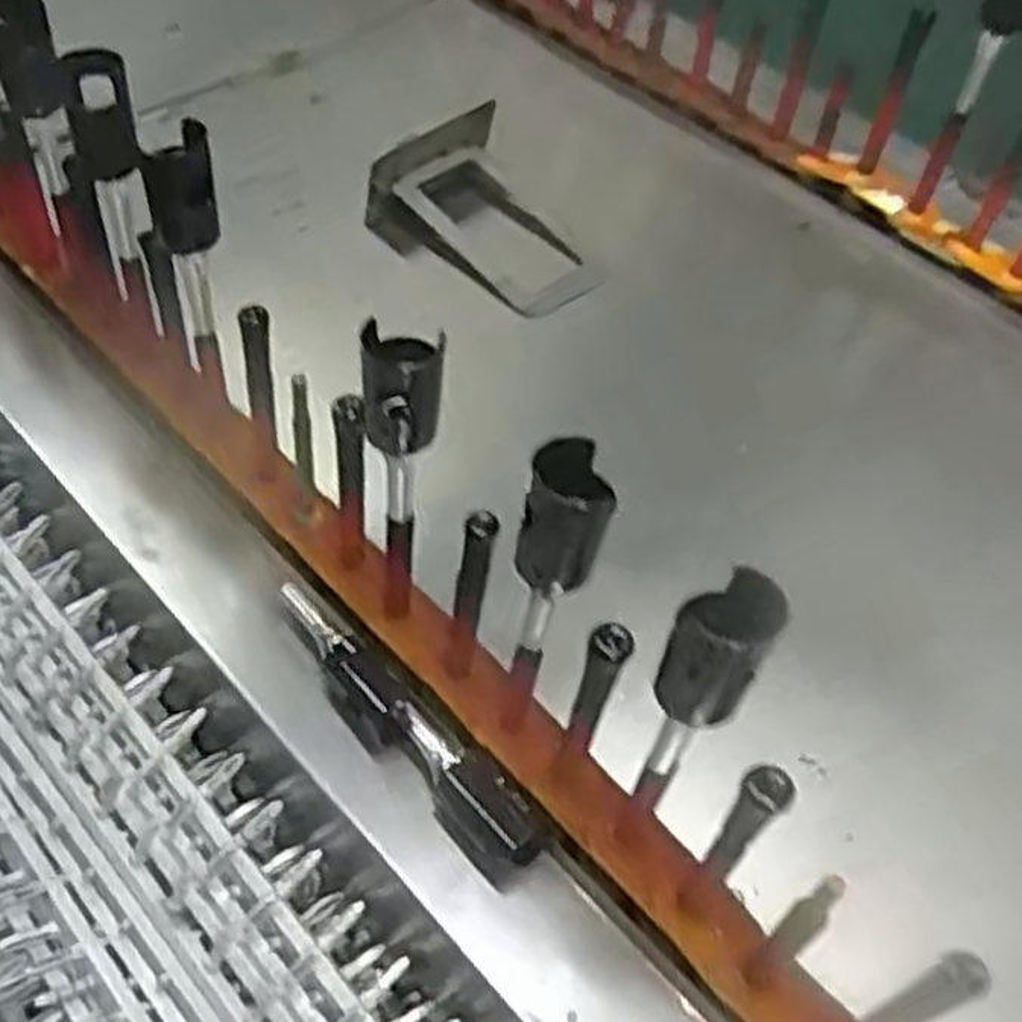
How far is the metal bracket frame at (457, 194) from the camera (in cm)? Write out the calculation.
Edge pixels: (424, 130), (537, 317)
Physical span ≈ 20.2 cm
Apparent span = sqrt((537 - 424)^2 + (317 - 130)^2) = 218 px
Focal length ≈ 1090 px
Depth = focal length * physical span / apparent span = 1090 * 20.2 / 218 = 101.0 cm
